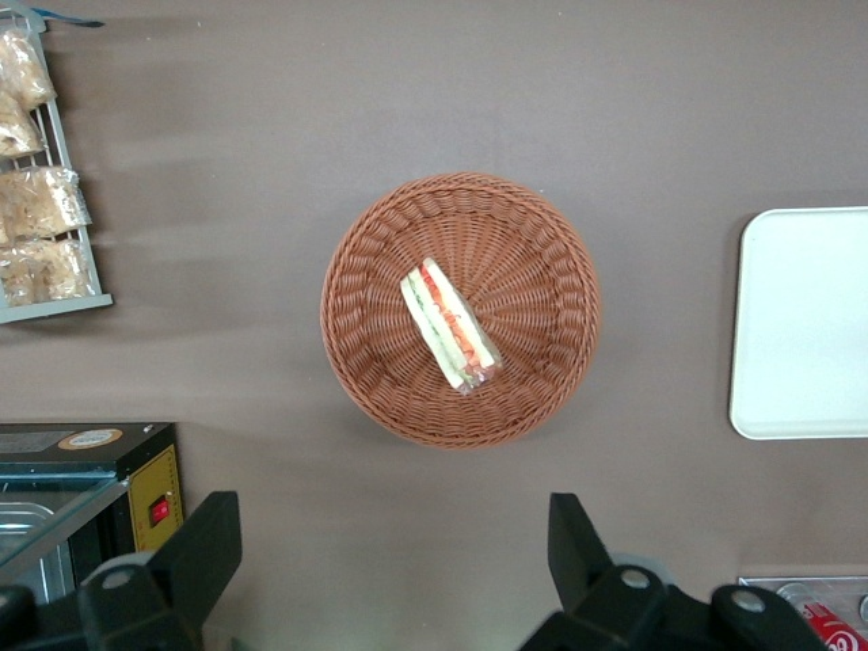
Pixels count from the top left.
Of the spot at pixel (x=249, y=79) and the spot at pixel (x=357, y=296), the spot at pixel (x=357, y=296) is higher.
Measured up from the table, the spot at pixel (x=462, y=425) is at four centimetres.
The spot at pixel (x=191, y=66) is zero centimetres above the table.
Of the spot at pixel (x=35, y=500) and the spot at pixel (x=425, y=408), the spot at pixel (x=35, y=500) is higher.
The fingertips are forty-five centimetres off the table.
